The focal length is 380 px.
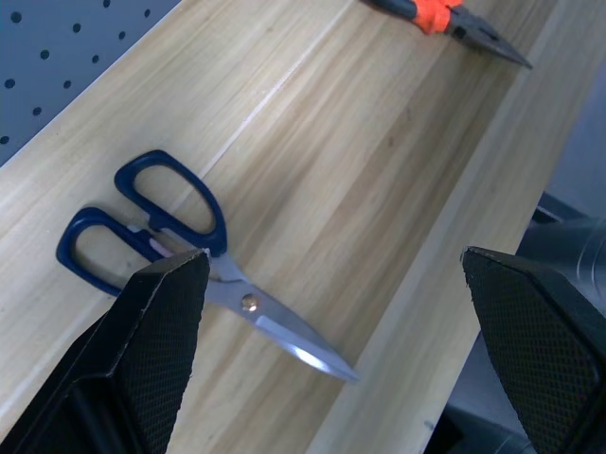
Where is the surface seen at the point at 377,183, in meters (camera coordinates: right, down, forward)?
(0.049, -0.029, 0.241)

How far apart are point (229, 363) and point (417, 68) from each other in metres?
0.238

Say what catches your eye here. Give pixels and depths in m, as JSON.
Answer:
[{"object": "scissors", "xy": [249, 303], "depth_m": 0.212}]

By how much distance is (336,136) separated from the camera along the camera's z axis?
24.9cm

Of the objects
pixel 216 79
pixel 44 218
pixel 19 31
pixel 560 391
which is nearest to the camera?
pixel 560 391

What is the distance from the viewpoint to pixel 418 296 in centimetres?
22.0

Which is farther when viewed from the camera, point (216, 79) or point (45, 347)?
point (216, 79)

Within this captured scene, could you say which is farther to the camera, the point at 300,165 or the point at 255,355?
the point at 300,165

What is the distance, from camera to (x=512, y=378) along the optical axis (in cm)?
7.9

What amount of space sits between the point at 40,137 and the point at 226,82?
0.124m

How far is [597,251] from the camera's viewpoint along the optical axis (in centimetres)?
34.4

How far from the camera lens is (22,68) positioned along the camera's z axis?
206mm

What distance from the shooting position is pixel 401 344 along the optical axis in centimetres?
21.1

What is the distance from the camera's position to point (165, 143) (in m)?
0.241

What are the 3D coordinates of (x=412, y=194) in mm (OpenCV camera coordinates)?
(71, -22, 240)

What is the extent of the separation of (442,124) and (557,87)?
0.353 feet

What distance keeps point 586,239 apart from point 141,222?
15.66 inches

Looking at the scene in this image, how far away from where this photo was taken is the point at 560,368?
63mm
